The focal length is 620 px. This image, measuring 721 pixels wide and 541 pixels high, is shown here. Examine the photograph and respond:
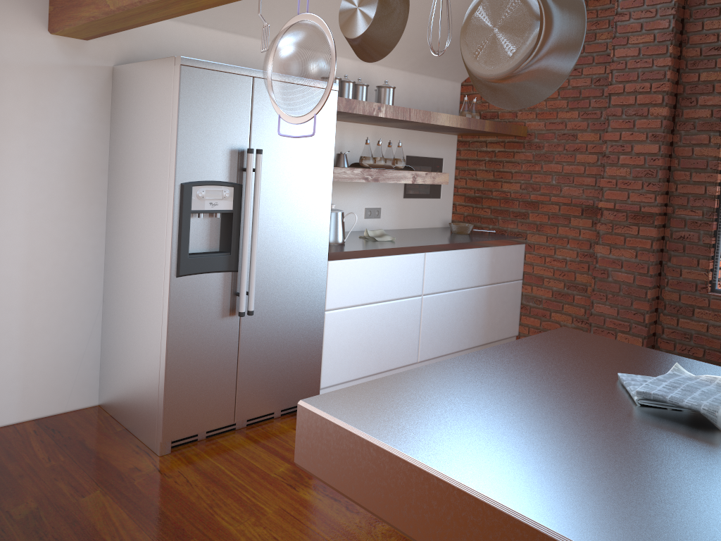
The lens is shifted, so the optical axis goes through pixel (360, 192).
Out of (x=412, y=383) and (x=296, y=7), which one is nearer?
(x=412, y=383)

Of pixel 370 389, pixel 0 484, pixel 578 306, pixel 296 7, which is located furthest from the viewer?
pixel 578 306

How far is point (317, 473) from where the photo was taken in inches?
45.3

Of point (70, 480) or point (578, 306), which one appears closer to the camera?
point (70, 480)

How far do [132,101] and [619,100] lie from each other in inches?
119

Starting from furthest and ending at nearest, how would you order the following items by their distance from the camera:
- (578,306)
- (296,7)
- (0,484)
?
1. (578,306)
2. (296,7)
3. (0,484)

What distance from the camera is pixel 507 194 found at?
4.84 meters

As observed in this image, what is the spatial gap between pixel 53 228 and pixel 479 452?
266 cm

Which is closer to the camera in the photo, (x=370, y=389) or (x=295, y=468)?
(x=370, y=389)

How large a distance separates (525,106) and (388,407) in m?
0.62

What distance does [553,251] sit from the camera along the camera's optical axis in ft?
14.9

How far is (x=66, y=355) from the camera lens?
3.13 metres

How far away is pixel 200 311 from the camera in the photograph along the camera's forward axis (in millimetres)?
2820

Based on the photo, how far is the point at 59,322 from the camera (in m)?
3.10

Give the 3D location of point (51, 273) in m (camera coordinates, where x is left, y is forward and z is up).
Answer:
(1.52, 3.05, -0.40)

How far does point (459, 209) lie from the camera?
5171 millimetres

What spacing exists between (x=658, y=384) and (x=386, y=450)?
65cm

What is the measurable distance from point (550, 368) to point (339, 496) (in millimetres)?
1435

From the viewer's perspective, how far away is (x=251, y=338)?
3026mm

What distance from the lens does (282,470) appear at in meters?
2.71

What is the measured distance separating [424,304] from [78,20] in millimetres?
2524

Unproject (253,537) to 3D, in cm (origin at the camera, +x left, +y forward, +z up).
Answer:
(38, 222, -124)

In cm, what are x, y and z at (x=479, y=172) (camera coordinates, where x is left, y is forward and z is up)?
(-97, 503, 16)
